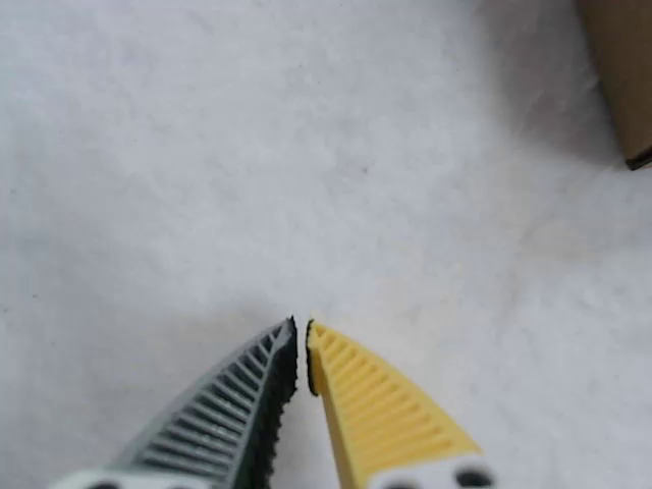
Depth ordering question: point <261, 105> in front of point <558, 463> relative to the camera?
No.
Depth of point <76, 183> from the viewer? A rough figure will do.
17 centimeters.
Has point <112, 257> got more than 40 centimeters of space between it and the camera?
No.
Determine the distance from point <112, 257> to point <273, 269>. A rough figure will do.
6 centimeters.
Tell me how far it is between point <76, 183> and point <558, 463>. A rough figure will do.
19 centimeters.
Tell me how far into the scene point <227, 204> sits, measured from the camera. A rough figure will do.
17 centimeters.
